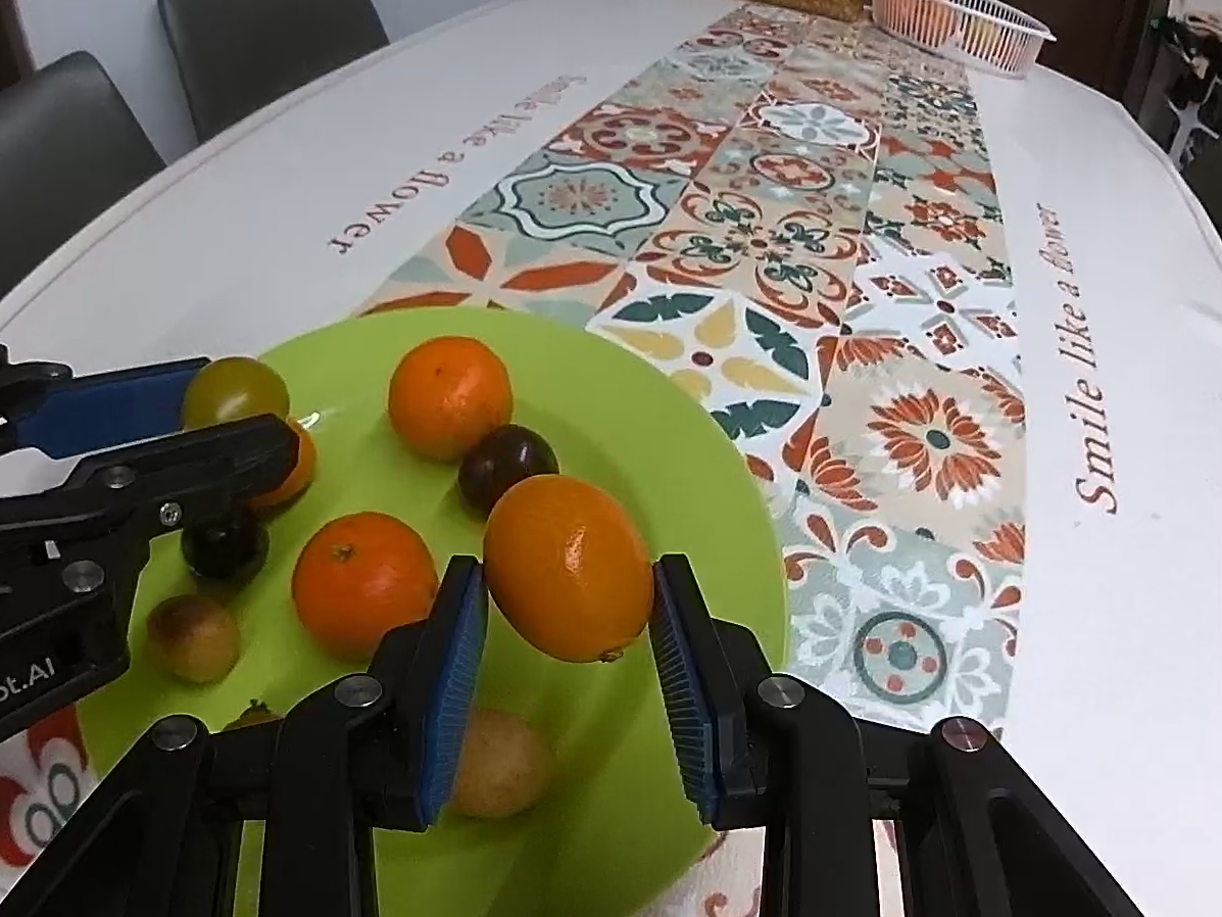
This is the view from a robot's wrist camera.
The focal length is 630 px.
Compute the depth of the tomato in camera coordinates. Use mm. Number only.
137
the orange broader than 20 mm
Yes
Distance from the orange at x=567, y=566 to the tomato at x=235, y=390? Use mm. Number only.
91
